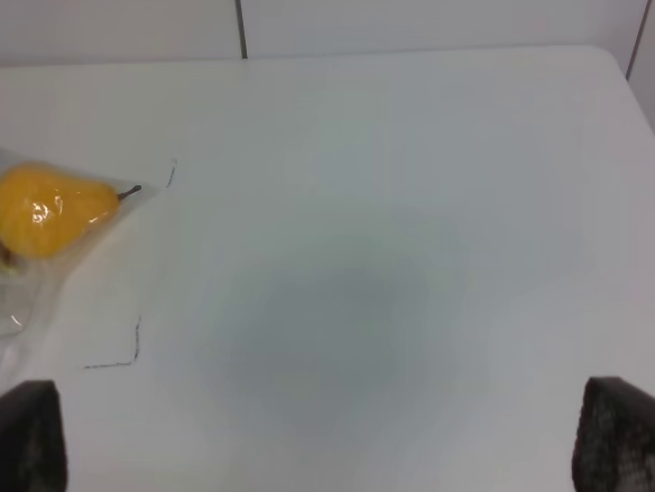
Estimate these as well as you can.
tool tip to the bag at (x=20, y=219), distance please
About 0.443 m.
